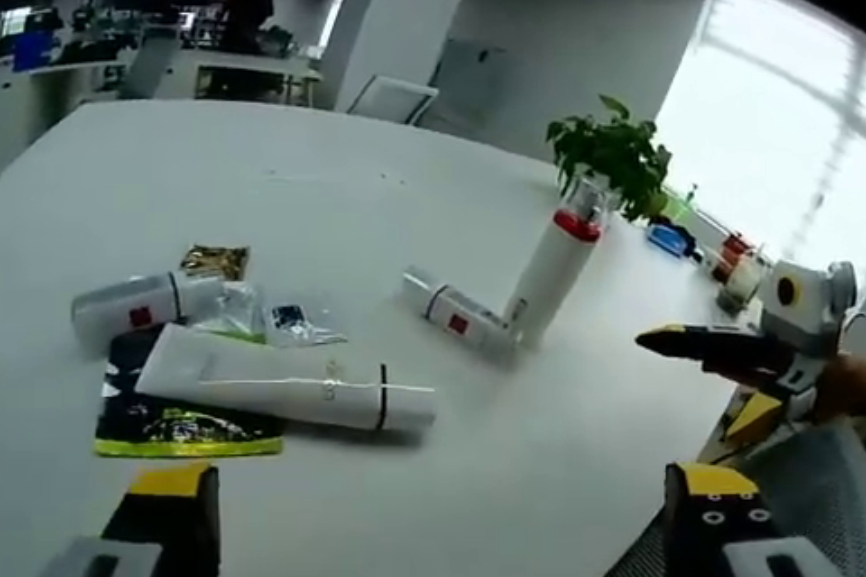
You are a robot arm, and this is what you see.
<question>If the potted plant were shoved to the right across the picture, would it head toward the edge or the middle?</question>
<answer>the edge</answer>
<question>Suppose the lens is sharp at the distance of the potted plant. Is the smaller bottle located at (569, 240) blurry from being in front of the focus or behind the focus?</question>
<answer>in front of the focus</answer>
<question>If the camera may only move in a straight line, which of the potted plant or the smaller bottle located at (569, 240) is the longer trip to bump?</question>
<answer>the potted plant</answer>
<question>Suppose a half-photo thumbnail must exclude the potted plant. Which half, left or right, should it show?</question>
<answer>left</answer>
